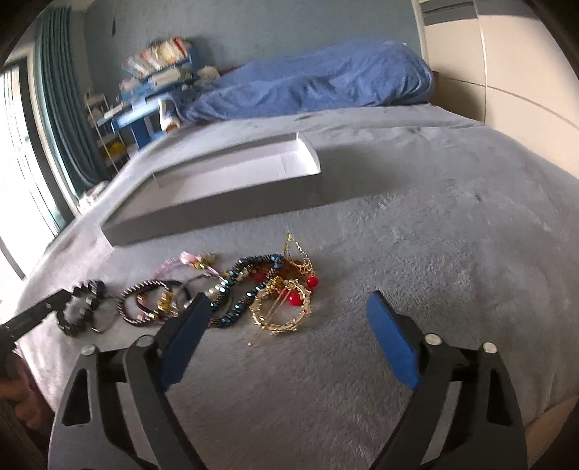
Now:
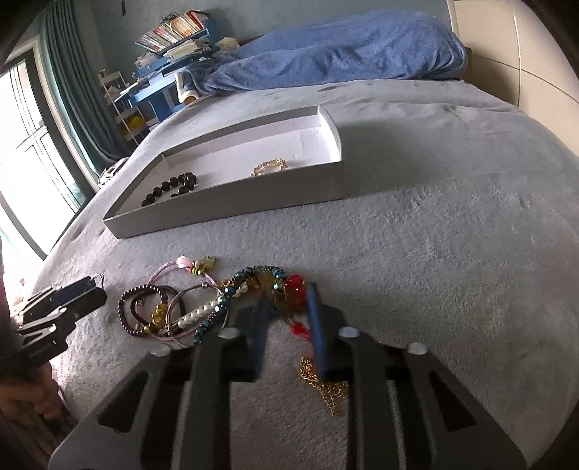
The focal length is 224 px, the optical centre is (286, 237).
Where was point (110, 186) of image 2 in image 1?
[98, 204]
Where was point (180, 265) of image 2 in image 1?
[183, 260]
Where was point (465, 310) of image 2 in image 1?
[433, 273]
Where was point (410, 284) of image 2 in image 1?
[383, 258]
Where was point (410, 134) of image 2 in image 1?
[377, 153]
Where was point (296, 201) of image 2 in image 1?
[283, 207]
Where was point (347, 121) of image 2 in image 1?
[322, 145]
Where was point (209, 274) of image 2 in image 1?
[211, 266]
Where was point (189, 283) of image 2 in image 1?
[192, 275]
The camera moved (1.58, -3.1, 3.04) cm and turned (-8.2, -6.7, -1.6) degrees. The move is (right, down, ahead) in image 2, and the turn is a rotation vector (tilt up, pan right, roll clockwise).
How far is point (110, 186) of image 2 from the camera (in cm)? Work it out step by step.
Same point in image 1: (98, 204)
Lens distortion: too large to triangulate
Estimated depth ≈ 40.3 cm
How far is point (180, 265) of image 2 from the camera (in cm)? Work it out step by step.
Same point in image 1: (183, 260)
Lens distortion: too large to triangulate
Estimated depth ≈ 16.5 cm
